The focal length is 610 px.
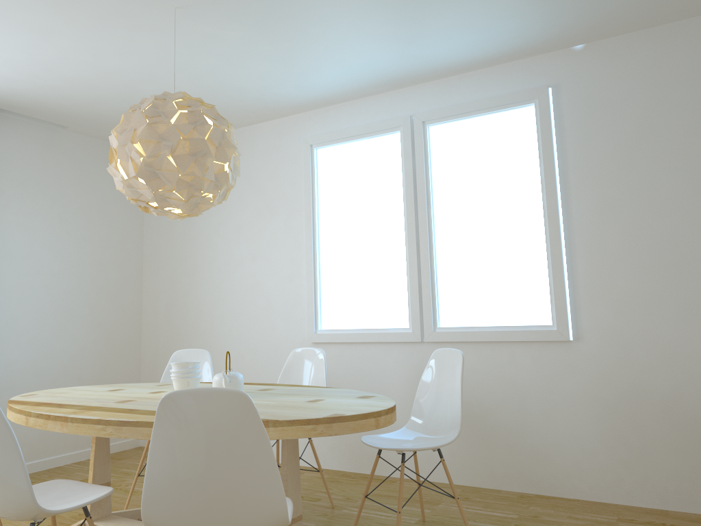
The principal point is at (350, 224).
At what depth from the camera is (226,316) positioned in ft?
16.5

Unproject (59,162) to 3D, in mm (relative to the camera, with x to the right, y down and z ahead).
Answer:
(-2405, -512, 5002)

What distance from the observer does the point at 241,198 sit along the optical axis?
5086 millimetres

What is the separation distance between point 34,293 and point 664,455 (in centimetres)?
445

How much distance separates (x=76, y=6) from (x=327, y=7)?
4.24 feet

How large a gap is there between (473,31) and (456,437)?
7.37ft

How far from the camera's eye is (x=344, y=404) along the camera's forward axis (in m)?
2.49

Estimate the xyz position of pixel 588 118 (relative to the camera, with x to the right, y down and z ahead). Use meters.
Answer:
(1.45, -0.65, 3.69)

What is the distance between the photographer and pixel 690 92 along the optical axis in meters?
3.42

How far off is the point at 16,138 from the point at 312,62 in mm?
2520

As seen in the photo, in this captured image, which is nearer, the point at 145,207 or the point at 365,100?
the point at 145,207

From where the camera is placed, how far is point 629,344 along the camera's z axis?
11.3 ft

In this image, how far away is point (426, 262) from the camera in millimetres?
4089

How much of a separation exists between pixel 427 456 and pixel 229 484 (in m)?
2.55

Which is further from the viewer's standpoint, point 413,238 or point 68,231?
point 68,231

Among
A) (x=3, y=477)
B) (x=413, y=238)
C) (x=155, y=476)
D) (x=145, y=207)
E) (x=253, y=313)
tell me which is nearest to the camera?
(x=155, y=476)

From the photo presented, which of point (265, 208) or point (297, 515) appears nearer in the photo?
point (297, 515)

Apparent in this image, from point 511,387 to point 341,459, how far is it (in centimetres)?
137

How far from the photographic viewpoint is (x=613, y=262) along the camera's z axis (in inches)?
139

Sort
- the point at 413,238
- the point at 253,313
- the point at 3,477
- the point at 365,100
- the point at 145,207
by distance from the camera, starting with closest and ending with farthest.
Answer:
the point at 3,477 < the point at 145,207 < the point at 413,238 < the point at 365,100 < the point at 253,313

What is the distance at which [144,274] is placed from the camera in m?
5.60

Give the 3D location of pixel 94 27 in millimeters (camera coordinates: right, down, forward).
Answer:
(-1411, -1088, 3335)

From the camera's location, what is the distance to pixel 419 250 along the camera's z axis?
4.18 metres
